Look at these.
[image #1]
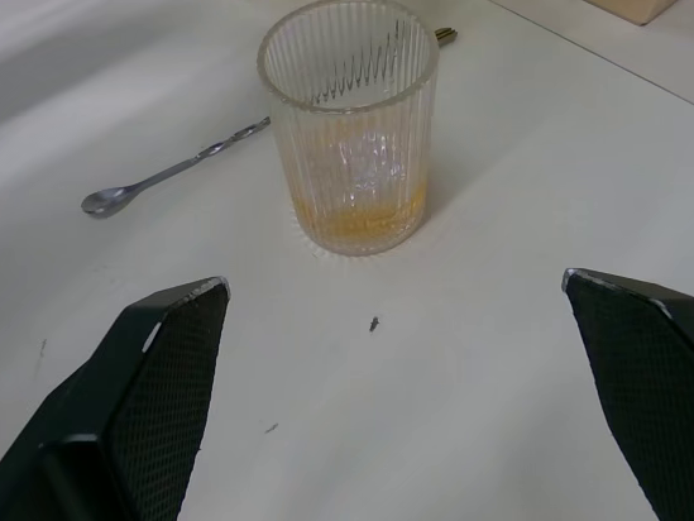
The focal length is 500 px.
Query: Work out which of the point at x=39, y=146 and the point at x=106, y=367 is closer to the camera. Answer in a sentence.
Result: Between the point at x=39, y=146 and the point at x=106, y=367, the lens is nearest to the point at x=106, y=367.
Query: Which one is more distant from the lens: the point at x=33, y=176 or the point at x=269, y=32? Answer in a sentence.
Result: Between the point at x=33, y=176 and the point at x=269, y=32, the more distant from the lens is the point at x=33, y=176.
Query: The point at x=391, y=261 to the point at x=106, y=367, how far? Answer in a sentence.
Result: The point at x=391, y=261 and the point at x=106, y=367 are 18.8 centimetres apart.
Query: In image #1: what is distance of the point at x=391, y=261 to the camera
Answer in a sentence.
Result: The depth of the point at x=391, y=261 is 24.4 centimetres.
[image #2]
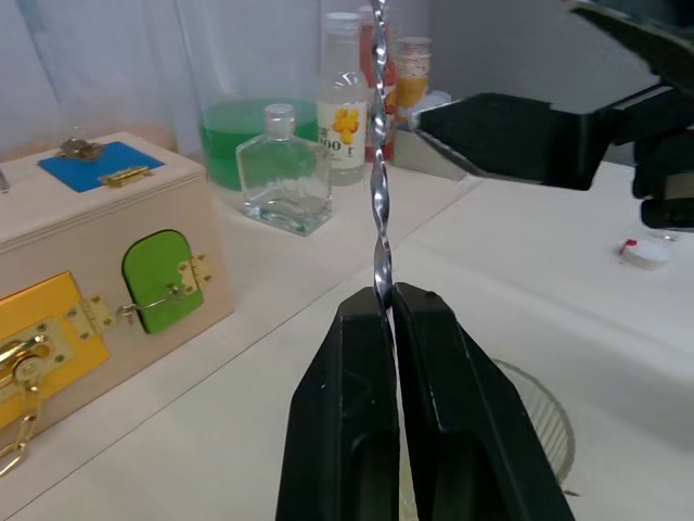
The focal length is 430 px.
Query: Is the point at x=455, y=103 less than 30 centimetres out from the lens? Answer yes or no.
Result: yes
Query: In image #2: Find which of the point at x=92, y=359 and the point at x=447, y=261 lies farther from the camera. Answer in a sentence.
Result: Out of the point at x=92, y=359 and the point at x=447, y=261, the one further from the camera is the point at x=447, y=261.
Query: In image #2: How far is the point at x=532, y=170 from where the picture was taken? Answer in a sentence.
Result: In camera coordinates, the point at x=532, y=170 has a depth of 15.9 centimetres.
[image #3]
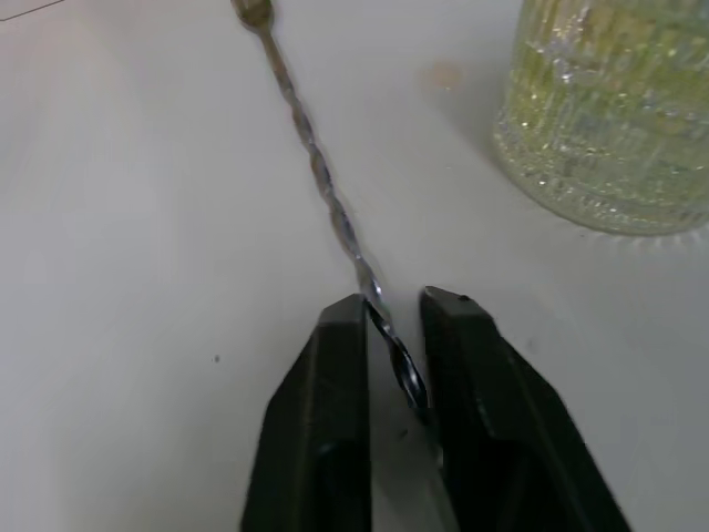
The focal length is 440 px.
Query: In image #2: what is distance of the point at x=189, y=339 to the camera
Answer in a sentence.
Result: In camera coordinates, the point at x=189, y=339 has a depth of 33.4 centimetres.
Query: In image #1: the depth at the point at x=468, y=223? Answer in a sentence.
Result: The estimated depth of the point at x=468, y=223 from the camera is 25.2 centimetres.
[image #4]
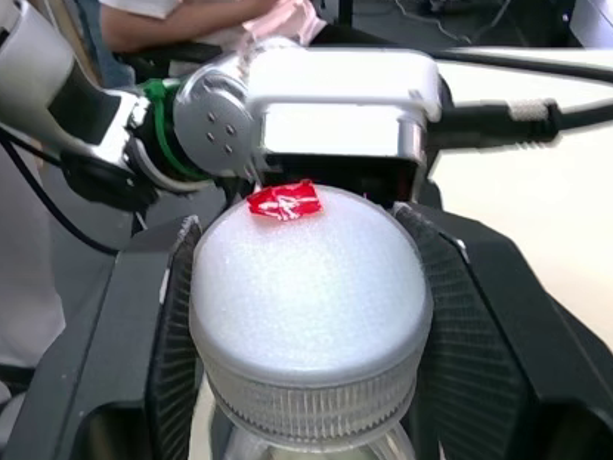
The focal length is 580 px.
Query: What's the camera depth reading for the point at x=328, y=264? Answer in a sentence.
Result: In this image, the depth of the point at x=328, y=264 is roughly 8.5 centimetres.
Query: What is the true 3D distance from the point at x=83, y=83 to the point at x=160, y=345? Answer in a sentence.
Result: The point at x=83, y=83 and the point at x=160, y=345 are 30.8 centimetres apart.
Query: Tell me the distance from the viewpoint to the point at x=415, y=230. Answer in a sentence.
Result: The point at x=415, y=230 has a depth from the camera of 9.3 centimetres.
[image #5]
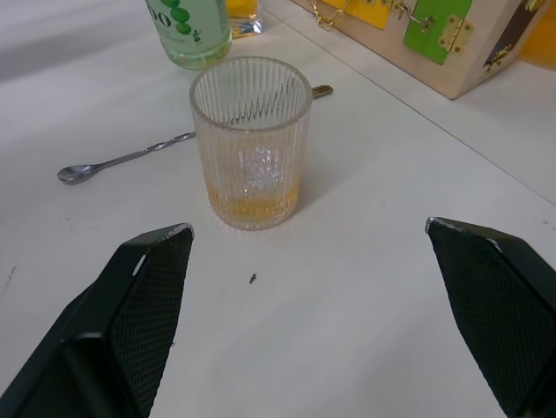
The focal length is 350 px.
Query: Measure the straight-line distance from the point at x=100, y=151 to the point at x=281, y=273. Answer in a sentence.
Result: Between the point at x=100, y=151 and the point at x=281, y=273, the distance is 18.2 centimetres.
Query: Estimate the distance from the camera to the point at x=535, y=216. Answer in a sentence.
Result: The point at x=535, y=216 appears at a camera distance of 26.5 centimetres.
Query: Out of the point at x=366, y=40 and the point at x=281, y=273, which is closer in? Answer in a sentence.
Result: Of the point at x=366, y=40 and the point at x=281, y=273, nearest the camera position is the point at x=281, y=273.
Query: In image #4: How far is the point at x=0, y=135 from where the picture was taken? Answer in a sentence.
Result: Seen from the camera, the point at x=0, y=135 lies at a depth of 33.2 centimetres.
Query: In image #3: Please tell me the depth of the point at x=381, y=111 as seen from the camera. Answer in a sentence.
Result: The point at x=381, y=111 has a depth from the camera of 13.9 centimetres.
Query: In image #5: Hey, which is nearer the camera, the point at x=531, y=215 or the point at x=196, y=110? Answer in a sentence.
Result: Of the point at x=531, y=215 and the point at x=196, y=110, the lower depth value goes to the point at x=196, y=110.
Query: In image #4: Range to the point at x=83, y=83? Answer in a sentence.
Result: Measured from the camera, the point at x=83, y=83 is 33.1 centimetres away.
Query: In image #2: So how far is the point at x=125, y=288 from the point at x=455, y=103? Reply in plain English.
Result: Straight-line distance, the point at x=125, y=288 to the point at x=455, y=103: 23.6 centimetres.
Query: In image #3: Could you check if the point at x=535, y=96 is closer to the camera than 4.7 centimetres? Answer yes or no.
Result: no
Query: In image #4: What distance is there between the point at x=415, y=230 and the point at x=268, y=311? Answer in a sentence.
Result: As the crow flies, the point at x=415, y=230 to the point at x=268, y=311 is 2.8 centimetres.
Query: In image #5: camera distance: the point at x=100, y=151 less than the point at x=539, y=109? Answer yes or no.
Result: yes
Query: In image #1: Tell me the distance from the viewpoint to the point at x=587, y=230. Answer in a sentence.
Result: The z-distance from the camera to the point at x=587, y=230 is 24.3 centimetres.
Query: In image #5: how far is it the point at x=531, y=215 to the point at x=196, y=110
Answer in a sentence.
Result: The vector from the point at x=531, y=215 to the point at x=196, y=110 has a length of 26.0 centimetres.
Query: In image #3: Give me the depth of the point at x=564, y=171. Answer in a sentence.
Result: Measured from the camera, the point at x=564, y=171 is 10.3 centimetres away.
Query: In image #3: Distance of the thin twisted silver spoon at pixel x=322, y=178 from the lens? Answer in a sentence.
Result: Looking through the camera, the thin twisted silver spoon at pixel x=322, y=178 is about 12.7 centimetres away.
